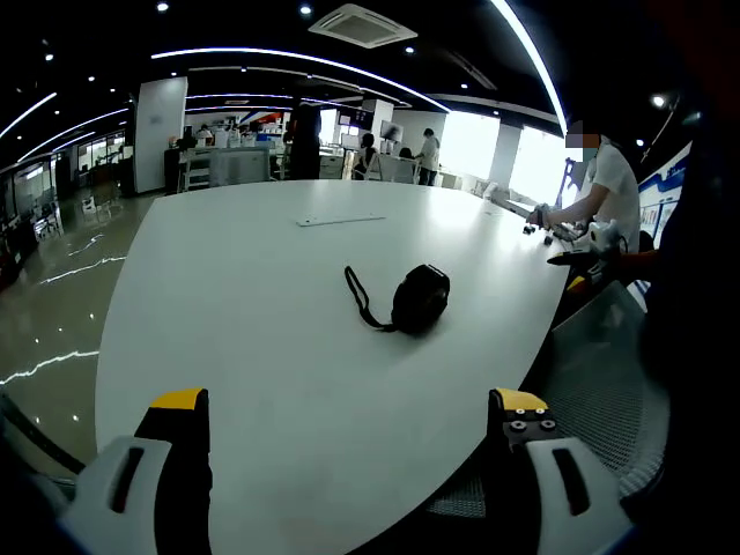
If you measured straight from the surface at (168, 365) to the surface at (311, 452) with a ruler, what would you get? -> It's about 0.192 m.
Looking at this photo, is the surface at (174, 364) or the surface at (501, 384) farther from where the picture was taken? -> I think the surface at (501, 384).
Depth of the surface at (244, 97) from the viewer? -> Close to 4.621 m.
